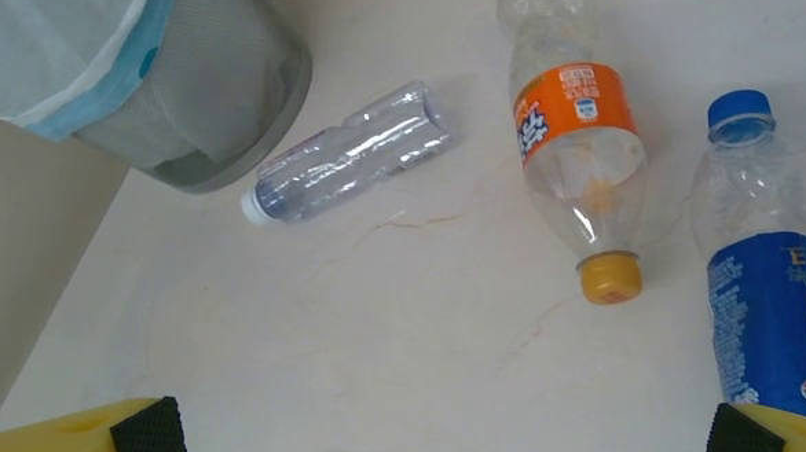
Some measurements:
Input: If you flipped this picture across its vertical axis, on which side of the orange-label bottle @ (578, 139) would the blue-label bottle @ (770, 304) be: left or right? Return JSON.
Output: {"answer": "left"}
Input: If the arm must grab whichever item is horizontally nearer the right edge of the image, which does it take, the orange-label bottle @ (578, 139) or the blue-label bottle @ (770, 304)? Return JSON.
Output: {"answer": "the blue-label bottle"}
